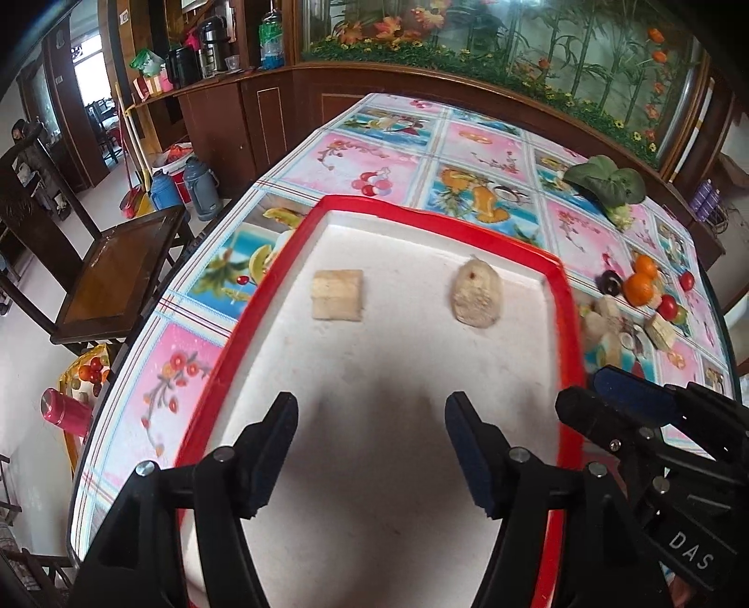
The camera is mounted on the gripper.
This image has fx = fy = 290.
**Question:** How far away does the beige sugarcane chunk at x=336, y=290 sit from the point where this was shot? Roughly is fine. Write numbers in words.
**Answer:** Sixteen centimetres.

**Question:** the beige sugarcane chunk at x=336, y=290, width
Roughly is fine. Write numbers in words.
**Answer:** Three centimetres.

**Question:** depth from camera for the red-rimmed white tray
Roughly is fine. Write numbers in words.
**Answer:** Twelve centimetres.

